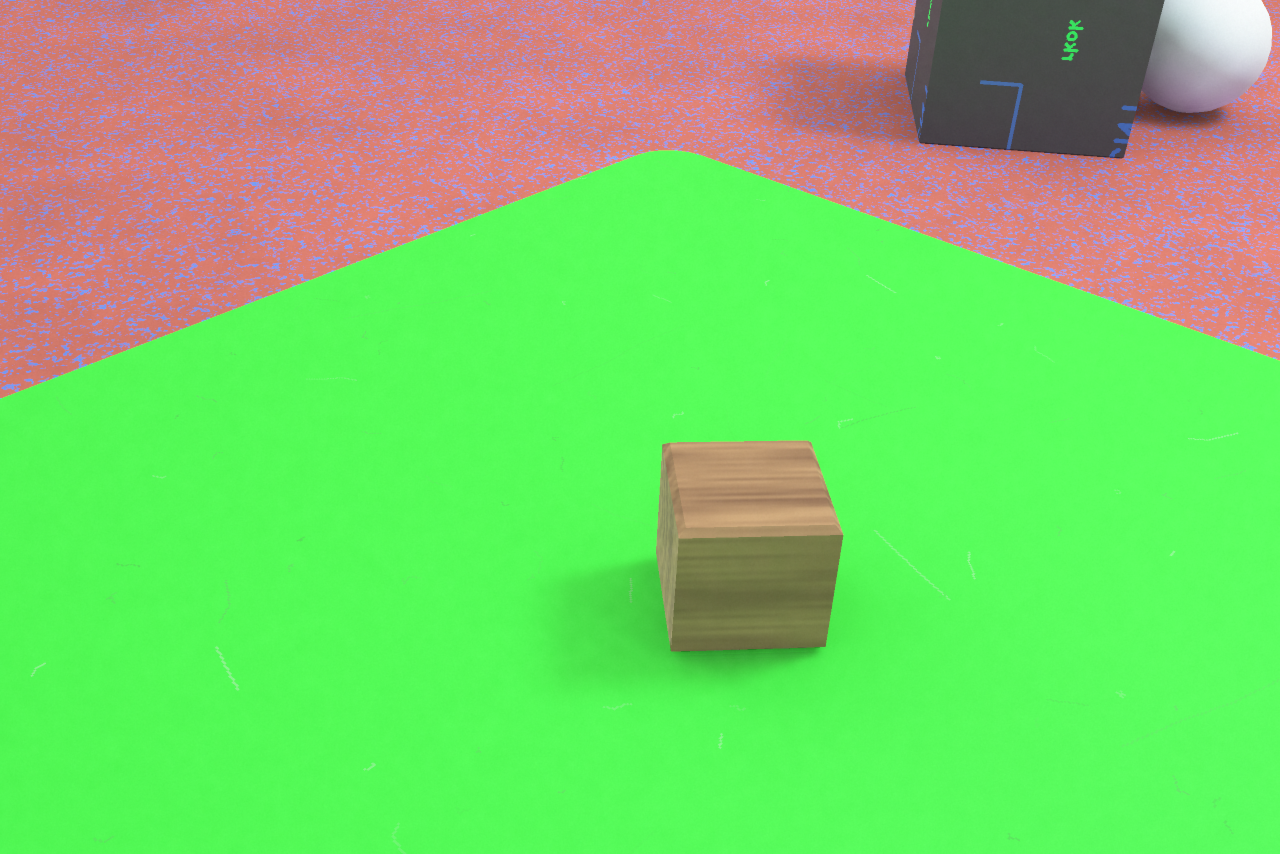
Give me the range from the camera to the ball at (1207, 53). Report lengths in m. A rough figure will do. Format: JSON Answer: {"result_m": 0.53}
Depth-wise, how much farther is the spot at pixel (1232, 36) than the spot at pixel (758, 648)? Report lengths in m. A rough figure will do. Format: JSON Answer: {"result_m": 0.26}
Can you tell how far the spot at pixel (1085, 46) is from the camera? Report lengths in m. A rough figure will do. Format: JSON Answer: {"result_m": 0.49}
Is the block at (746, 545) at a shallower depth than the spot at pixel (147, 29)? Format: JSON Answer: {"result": true}
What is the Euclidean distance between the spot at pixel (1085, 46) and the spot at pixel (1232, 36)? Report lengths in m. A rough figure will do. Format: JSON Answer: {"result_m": 0.08}
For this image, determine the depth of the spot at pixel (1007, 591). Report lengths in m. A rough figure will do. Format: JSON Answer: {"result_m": 0.28}
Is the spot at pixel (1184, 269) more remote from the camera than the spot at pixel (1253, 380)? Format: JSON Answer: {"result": true}
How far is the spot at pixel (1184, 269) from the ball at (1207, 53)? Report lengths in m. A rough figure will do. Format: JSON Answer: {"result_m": 0.15}
